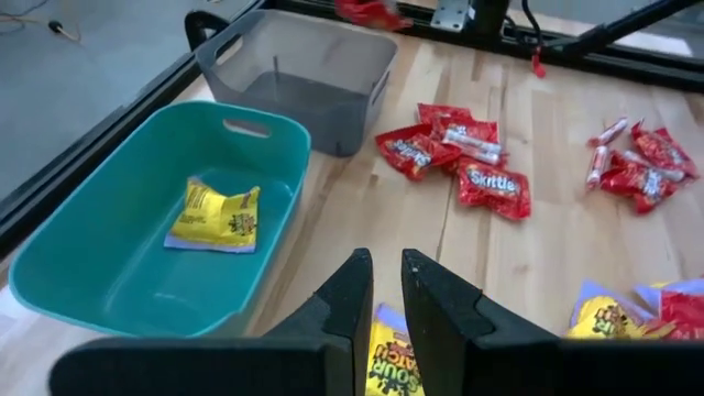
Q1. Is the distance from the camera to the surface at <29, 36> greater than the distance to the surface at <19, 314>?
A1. Yep

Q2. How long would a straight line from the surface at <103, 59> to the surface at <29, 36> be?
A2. 21.4 in

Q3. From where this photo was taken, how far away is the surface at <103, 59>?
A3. 77.7 in

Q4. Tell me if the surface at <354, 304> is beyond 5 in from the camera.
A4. Nope

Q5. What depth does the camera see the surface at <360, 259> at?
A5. 3.8 in

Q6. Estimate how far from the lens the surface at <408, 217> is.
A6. 14.0 in

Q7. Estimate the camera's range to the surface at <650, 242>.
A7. 13.9 in

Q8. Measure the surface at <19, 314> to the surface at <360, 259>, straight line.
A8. 12.9 in

